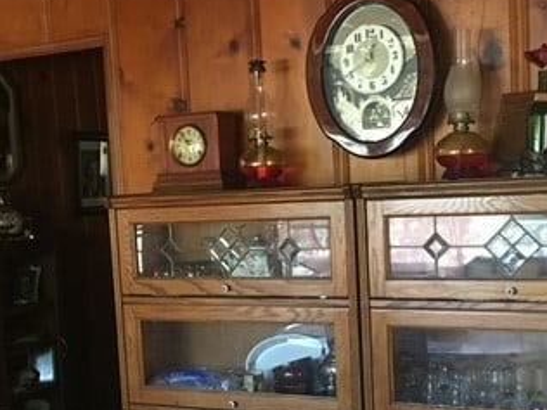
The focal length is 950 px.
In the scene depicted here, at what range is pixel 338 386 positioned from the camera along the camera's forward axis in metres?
2.67

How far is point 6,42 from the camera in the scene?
3.69m

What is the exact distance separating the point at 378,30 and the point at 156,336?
118 centimetres

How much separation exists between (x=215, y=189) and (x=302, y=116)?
1.20 feet

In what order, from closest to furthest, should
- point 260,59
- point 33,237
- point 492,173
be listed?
point 492,173, point 260,59, point 33,237

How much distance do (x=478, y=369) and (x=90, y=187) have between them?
2.96 m

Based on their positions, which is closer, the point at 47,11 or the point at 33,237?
the point at 47,11

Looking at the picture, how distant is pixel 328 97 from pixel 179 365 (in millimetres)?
977

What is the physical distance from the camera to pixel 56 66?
4.87 m

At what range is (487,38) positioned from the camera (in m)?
2.81

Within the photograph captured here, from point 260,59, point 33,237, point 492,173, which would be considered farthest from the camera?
point 33,237

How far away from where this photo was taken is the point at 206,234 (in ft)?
9.67

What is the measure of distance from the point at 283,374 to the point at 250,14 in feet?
3.92

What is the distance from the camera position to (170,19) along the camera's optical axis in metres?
3.35

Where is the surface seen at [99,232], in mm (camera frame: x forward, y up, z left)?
(5095, -150, 931)

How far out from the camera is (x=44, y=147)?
4.78m

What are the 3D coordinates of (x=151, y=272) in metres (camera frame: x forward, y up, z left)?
(3.00, -0.21, 0.39)

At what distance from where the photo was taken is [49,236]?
4.72 meters

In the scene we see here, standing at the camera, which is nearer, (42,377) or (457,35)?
(457,35)

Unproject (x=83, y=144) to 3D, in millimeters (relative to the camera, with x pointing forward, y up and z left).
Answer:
(5010, 314, 990)

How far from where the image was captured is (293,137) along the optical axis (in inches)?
122

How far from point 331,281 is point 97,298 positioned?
2676mm
